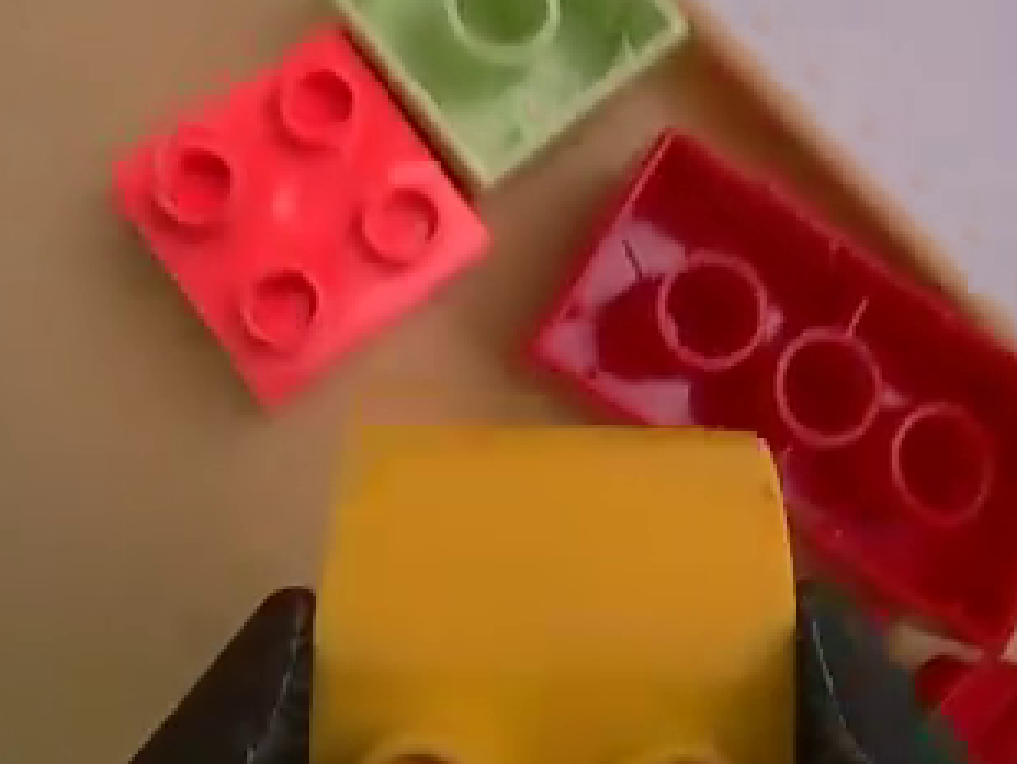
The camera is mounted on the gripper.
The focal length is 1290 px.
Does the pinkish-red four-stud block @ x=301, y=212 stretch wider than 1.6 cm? Yes.
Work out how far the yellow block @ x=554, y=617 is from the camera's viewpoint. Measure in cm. 8.5
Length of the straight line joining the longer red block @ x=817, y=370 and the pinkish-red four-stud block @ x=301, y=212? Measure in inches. 2.5
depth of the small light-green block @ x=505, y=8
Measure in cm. 15.8
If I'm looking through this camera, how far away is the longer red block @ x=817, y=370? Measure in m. 0.154
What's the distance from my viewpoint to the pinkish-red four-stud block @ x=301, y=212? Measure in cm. 14.4
